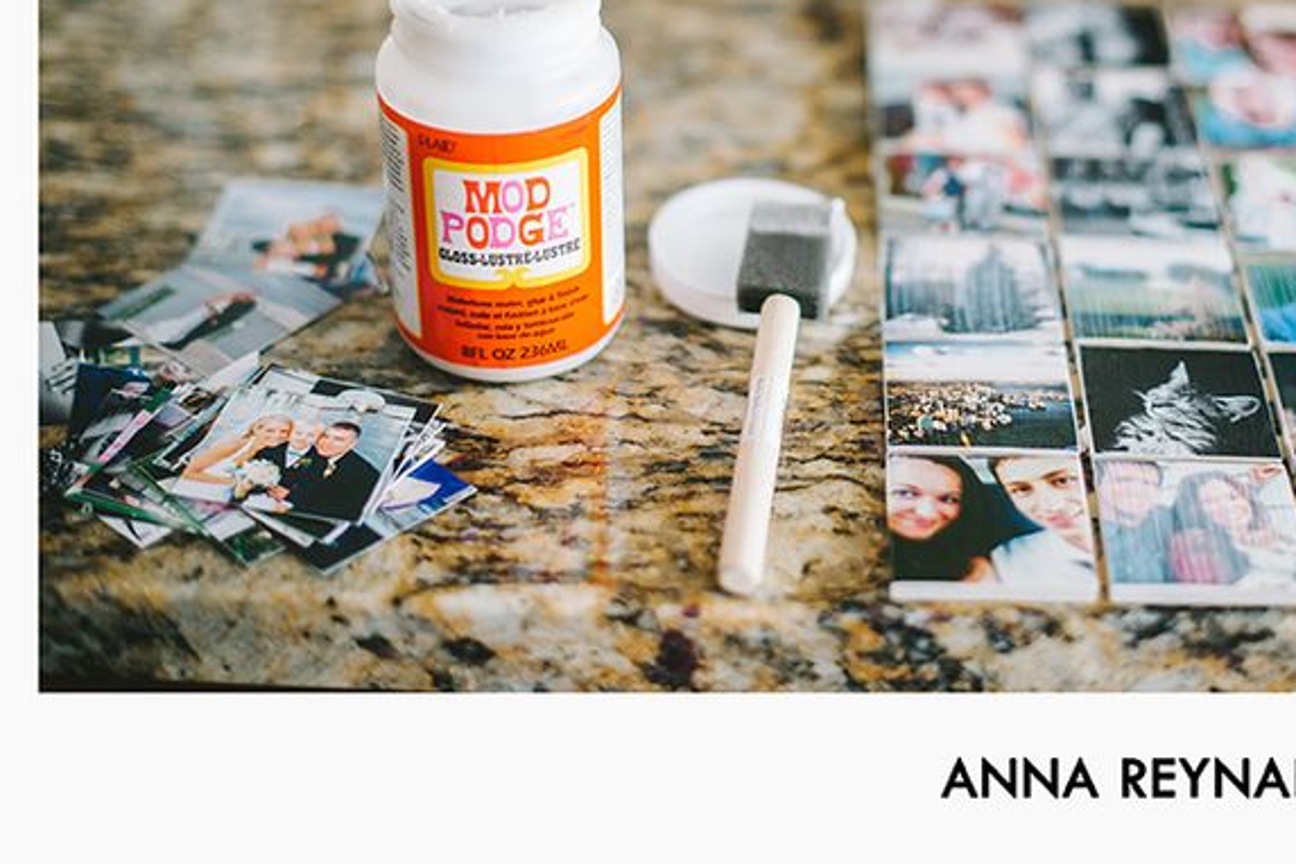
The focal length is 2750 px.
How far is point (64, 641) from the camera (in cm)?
68.2
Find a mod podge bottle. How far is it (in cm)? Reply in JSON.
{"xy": [503, 159], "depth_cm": 67.5}
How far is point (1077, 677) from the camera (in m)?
0.679
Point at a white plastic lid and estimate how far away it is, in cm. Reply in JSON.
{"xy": [722, 243], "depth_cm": 77.6}
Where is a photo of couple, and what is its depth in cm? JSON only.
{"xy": [1202, 534], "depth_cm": 68.5}
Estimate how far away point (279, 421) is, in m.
0.711
